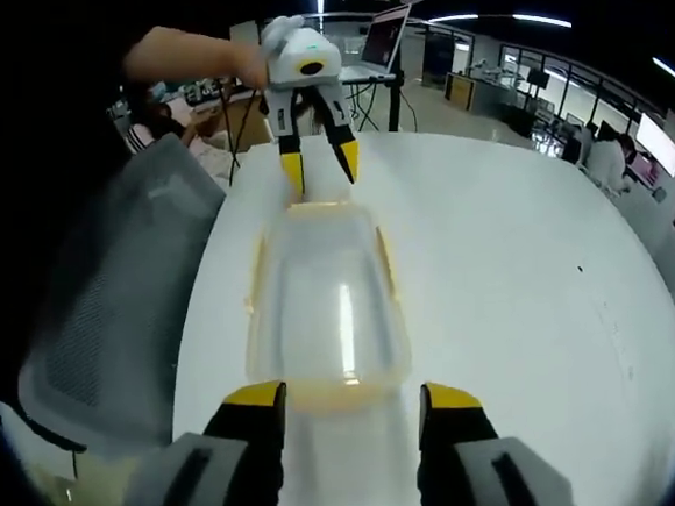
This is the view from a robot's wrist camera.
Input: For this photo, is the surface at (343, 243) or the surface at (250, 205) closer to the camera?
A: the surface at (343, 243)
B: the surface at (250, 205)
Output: A
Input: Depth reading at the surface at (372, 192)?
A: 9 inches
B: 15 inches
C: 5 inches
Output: B
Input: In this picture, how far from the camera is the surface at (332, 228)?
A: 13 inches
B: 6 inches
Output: A
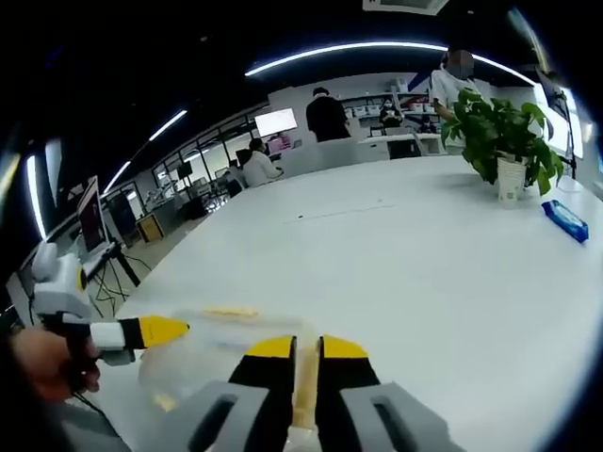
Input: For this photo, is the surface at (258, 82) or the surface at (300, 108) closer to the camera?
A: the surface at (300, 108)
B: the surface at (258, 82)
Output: B
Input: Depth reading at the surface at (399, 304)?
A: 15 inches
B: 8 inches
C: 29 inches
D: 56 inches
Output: B
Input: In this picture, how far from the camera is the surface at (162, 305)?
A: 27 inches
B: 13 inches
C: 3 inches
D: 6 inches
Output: B
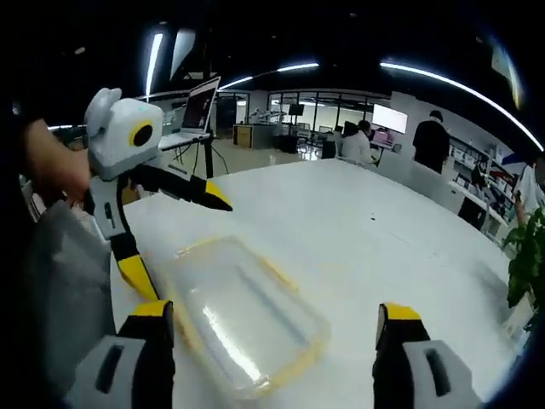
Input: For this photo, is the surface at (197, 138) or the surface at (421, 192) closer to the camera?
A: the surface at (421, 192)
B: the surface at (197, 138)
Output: B
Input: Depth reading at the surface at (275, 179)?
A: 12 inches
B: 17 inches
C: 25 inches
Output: C
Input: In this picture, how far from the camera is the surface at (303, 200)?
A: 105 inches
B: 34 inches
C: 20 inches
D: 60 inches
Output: C
